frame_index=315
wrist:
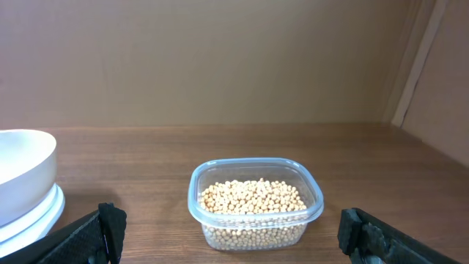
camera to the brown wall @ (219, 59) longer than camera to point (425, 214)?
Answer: Yes.
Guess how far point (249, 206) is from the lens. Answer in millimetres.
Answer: 299
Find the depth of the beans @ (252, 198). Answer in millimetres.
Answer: 313
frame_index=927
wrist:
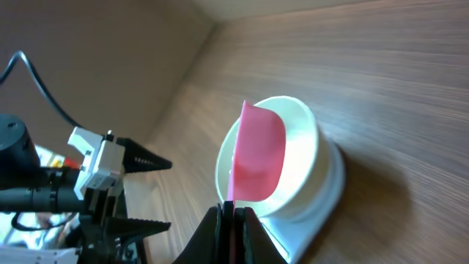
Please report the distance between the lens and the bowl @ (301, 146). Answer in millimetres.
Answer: 337
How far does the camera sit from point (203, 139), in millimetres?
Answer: 653
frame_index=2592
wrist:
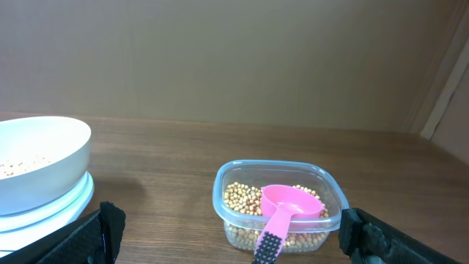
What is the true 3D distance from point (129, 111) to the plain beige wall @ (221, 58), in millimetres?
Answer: 277
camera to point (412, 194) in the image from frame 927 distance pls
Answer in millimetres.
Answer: 256
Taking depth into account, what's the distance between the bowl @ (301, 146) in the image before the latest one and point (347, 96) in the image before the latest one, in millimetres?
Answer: 116
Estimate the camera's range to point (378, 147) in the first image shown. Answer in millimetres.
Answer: 542
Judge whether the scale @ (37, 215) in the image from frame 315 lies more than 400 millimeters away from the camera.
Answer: No.
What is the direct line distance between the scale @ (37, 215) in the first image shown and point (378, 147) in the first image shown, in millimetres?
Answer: 634
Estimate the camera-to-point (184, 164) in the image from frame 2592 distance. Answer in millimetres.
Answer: 456
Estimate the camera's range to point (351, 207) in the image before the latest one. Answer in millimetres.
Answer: 296
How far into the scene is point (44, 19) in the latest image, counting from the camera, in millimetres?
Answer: 531
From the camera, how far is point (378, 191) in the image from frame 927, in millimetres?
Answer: 282
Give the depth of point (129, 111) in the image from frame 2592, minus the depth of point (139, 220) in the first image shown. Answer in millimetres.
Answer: 291
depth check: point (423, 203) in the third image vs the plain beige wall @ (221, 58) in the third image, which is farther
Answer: plain beige wall @ (221, 58) in the third image
